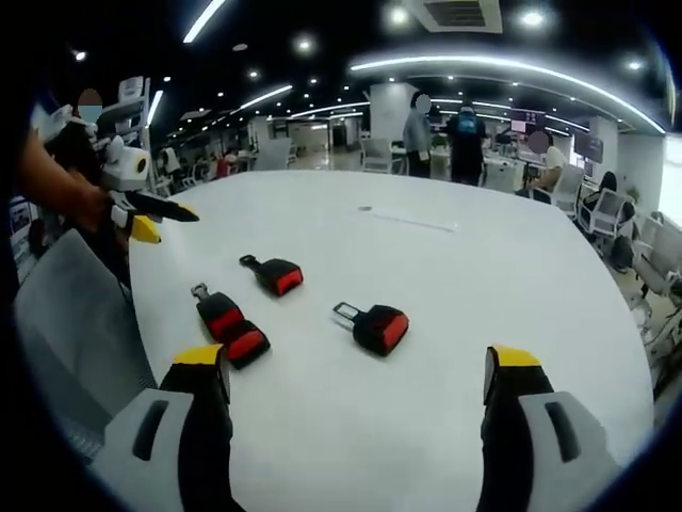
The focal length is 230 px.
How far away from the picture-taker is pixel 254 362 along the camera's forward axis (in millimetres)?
215

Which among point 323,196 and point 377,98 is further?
point 377,98

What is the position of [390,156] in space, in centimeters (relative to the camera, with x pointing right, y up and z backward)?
(60.9, 136.8, -295.4)

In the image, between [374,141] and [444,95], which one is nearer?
[374,141]

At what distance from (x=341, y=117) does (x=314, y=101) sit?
3.209 ft

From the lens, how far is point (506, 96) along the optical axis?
3.216m

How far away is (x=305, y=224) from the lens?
58.5 cm

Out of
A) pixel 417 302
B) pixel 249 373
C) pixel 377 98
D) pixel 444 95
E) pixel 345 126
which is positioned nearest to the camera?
pixel 249 373

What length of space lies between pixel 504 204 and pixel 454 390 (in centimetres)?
85.1

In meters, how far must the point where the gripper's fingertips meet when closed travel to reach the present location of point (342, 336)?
0.130

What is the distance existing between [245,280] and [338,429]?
289 millimetres

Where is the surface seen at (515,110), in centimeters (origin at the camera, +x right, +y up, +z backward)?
(384.1, 326.6, -329.0)

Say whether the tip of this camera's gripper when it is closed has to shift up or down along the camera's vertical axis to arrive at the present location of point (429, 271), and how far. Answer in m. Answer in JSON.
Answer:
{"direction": "up", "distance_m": 0.031}

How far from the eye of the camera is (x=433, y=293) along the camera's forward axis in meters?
0.309

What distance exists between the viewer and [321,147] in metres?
5.976

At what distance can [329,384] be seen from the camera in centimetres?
19.4

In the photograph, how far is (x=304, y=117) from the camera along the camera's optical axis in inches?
225.84

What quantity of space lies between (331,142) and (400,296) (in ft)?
21.260

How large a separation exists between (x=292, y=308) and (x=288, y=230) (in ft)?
0.966

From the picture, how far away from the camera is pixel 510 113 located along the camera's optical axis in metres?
3.388

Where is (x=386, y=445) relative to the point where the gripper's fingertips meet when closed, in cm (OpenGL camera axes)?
(2.8, -9.6, -0.8)

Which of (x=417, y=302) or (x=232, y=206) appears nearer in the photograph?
(x=417, y=302)

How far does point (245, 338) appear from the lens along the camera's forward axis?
0.689 ft

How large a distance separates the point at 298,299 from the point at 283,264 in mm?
64

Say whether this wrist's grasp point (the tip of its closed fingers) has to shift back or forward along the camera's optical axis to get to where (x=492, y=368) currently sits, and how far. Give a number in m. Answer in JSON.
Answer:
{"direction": "back", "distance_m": 0.067}

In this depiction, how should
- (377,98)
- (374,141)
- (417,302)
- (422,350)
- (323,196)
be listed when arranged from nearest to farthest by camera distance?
(422,350)
(417,302)
(323,196)
(374,141)
(377,98)

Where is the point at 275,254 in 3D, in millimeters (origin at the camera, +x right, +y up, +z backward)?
(-145, -3, -441)
